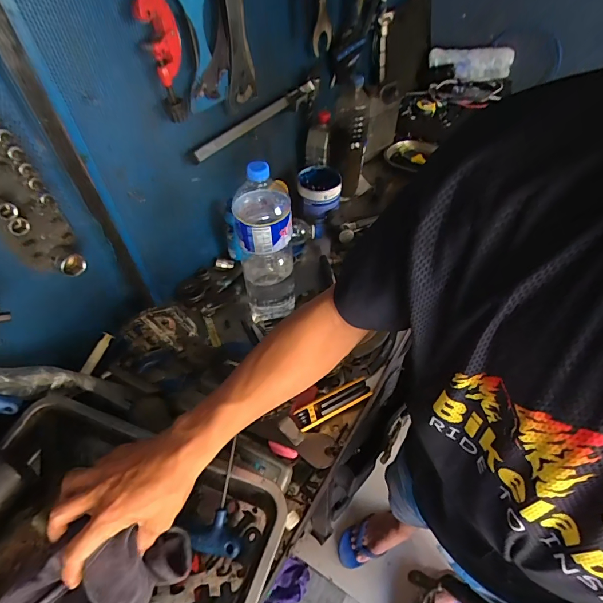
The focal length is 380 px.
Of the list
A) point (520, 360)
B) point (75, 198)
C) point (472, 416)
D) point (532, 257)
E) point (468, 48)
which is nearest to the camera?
point (532, 257)

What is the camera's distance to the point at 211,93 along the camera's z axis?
608 millimetres

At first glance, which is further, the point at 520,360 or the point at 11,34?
the point at 11,34

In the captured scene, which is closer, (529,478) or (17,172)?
(529,478)

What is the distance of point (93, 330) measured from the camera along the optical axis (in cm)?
62.0

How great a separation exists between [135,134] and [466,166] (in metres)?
0.477

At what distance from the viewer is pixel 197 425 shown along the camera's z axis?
393 mm

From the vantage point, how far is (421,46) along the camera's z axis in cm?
118.6

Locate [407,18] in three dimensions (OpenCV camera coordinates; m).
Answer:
(0.292, -0.778, 1.051)

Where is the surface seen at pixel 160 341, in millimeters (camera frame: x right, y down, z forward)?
(-239, 67, 649)

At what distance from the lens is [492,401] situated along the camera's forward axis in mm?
283

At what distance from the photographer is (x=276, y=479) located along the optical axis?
501 millimetres

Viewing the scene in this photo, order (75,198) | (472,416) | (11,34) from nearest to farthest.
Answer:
1. (472,416)
2. (11,34)
3. (75,198)

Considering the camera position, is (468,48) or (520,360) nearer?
(520,360)

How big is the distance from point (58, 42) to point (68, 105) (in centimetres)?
6.4

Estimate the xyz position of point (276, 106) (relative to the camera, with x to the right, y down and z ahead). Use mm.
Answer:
(-50, -383, 749)

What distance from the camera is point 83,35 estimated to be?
45.1 centimetres

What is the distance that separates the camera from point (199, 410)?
1.317 feet

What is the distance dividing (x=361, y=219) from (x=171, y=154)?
1.374 feet

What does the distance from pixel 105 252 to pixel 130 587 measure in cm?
41.9

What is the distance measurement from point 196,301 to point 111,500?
421 mm

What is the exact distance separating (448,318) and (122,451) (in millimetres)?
348

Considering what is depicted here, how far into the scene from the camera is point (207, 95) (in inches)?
23.69
